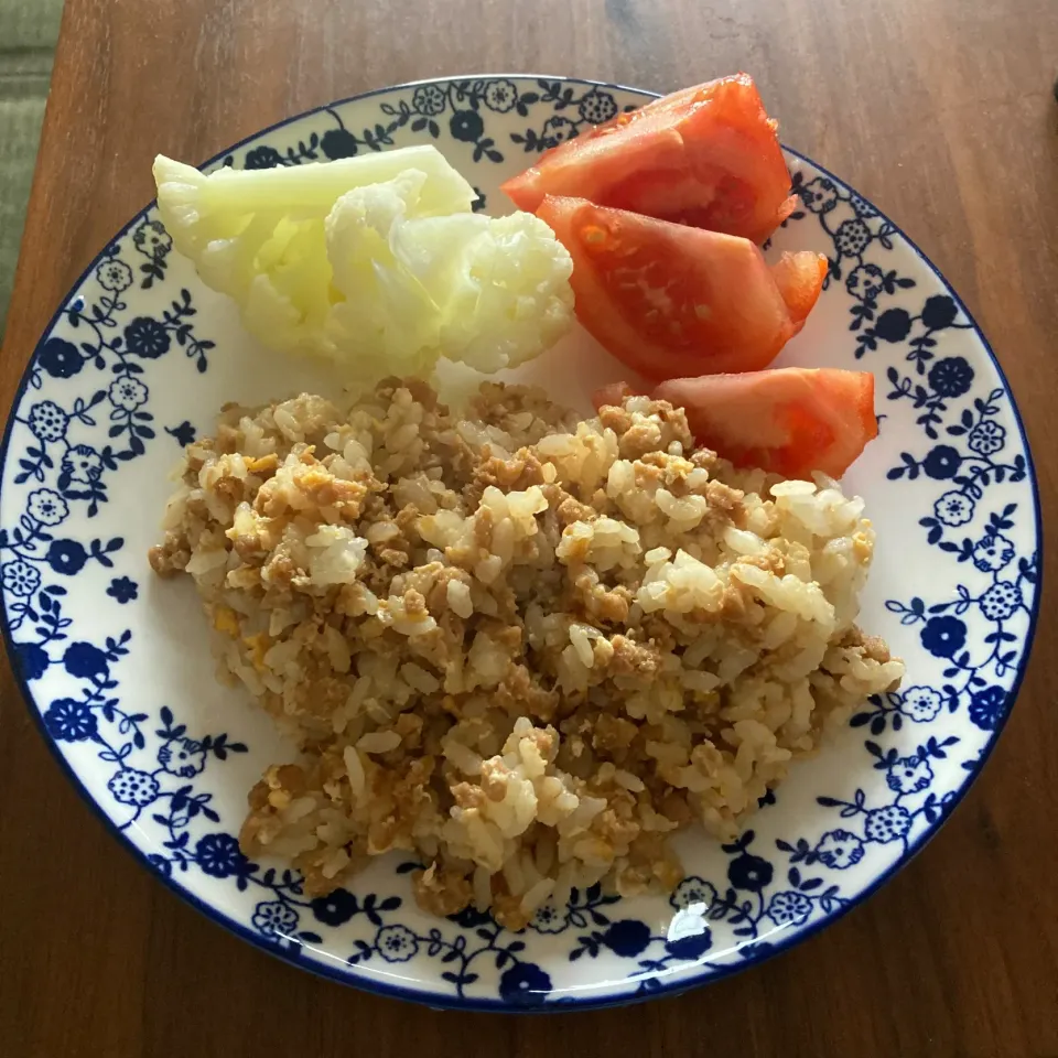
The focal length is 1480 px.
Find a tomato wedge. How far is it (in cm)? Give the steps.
Location: (677, 162)
Edge pixels: (503, 186), (783, 158)
Span in pixels = √((783 - 503)² + (186 - 158)²) = 281 px
True span ≈ 6.5 cm
Distance from the camera = focal length · true span / span in pixels = 1480 · 6.5 / 281 = 34.2 cm
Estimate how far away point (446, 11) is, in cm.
40.4
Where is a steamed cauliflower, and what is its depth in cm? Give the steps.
Location: (373, 262)
Edge pixels: (161, 213), (571, 309)
Span in pixels = √((571 - 161)² + (309 - 213)²) = 421 px
True span ≈ 9.3 cm
Distance from the camera = focal length · true span / span in pixels = 1480 · 9.3 / 421 = 32.7 cm
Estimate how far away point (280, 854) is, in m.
0.29
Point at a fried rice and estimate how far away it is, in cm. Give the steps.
Location: (514, 633)
Edge pixels: (155, 567), (899, 677)
Span in pixels = √((899 - 155)² + (677 - 567)²) = 752 px
True span ≈ 15.1 cm
Distance from the camera = focal length · true span / span in pixels = 1480 · 15.1 / 752 = 29.7 cm
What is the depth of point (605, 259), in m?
0.34
